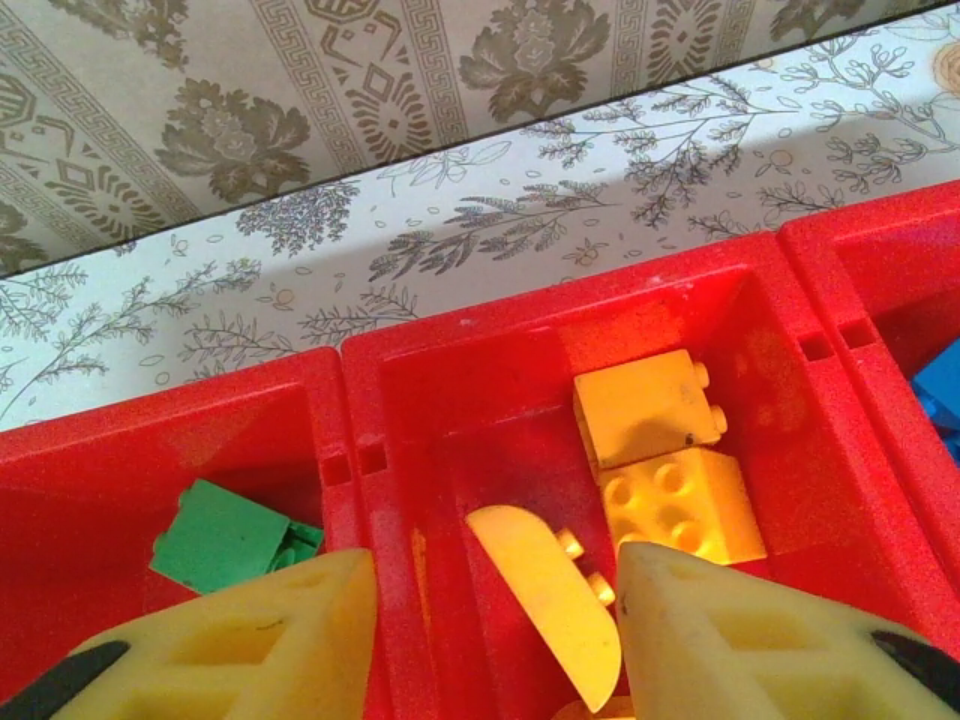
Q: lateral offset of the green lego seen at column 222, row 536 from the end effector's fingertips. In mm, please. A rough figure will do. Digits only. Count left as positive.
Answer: 87
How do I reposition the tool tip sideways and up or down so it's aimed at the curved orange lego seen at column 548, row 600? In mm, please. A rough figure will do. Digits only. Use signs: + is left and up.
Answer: [-16, -63]
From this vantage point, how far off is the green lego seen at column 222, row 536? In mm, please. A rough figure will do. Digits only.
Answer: 187
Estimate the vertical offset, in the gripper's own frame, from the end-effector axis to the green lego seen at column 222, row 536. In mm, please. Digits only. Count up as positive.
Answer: -61
